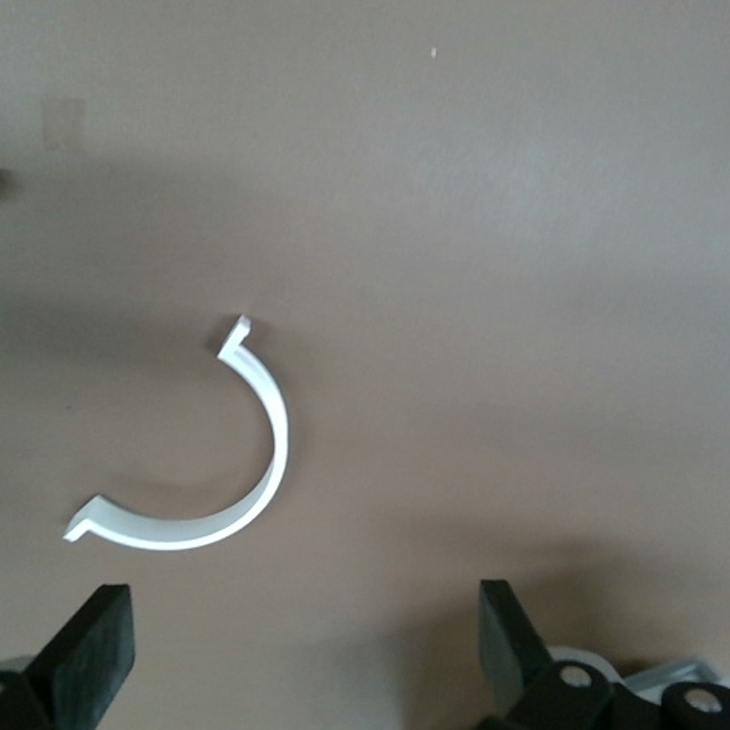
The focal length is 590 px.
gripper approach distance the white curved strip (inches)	9.3
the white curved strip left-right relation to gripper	left
